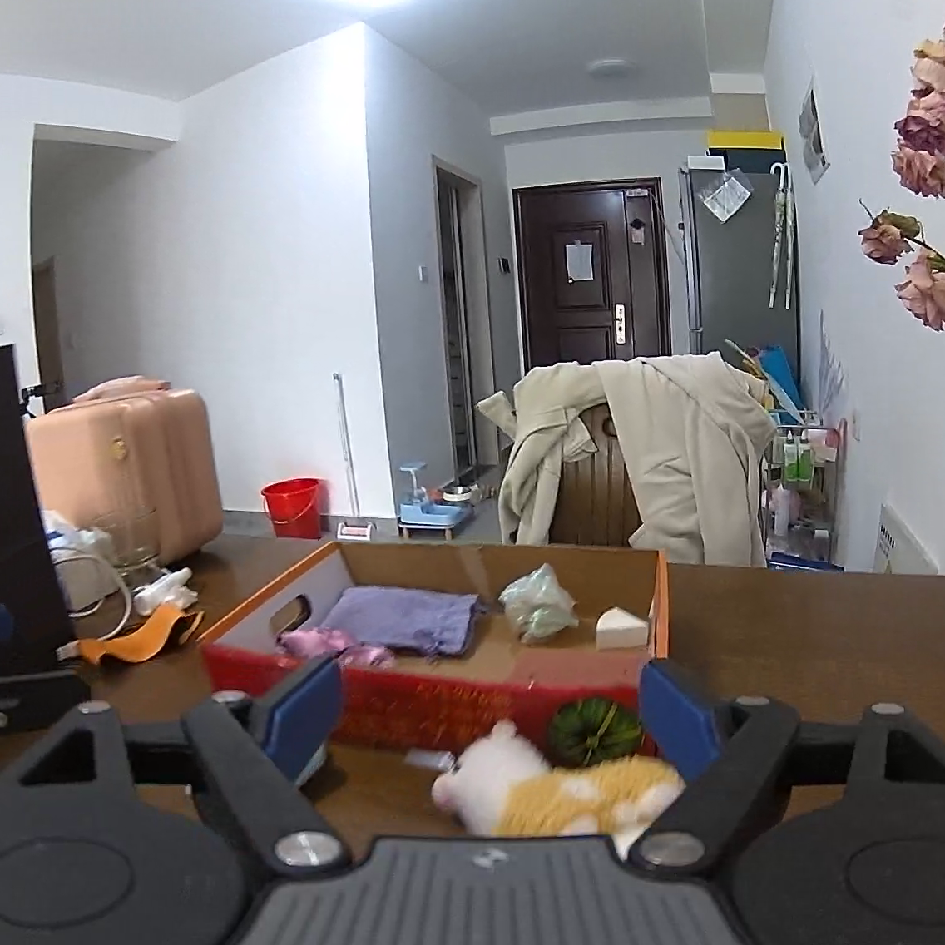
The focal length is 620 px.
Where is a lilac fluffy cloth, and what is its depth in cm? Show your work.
Pixel: (396, 618)
Edges: (329, 613), (471, 627)
Size in the image = sqrt((471 - 329)^2 + (627 - 613)^2) = 143 px
Physical size ≈ 12.7 cm
Depth = focal length * physical size / size in the image = 620 * 12.7 / 143 = 55.1 cm
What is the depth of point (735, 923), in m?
0.045
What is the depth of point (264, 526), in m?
3.288
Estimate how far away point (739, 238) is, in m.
2.542
